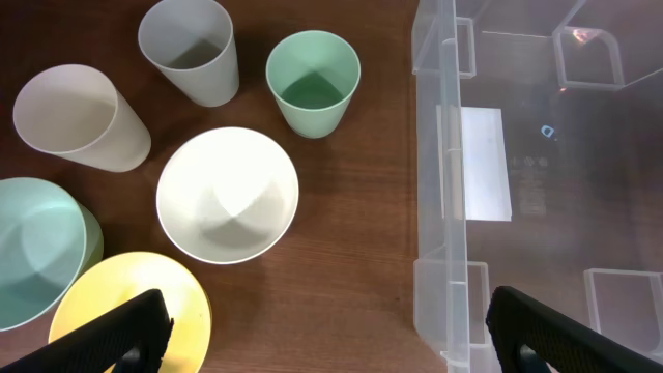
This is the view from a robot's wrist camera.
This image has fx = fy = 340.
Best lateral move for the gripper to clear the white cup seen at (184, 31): right.
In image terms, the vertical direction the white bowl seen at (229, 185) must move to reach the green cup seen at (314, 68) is up.
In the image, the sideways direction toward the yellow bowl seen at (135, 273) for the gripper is left.
